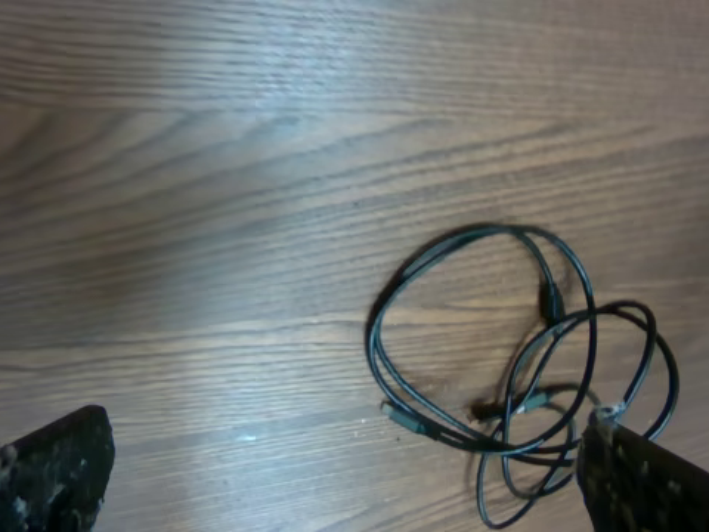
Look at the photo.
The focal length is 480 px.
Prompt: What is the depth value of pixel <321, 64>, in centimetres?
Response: About 25.6 centimetres

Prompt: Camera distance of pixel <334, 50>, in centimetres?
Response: About 25.5 centimetres

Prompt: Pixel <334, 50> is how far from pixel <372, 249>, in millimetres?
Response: About 115 millimetres

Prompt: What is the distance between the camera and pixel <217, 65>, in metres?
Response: About 0.240 metres

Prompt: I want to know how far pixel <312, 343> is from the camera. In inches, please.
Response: About 12.1 inches

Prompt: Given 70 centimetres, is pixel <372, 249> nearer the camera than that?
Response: Yes

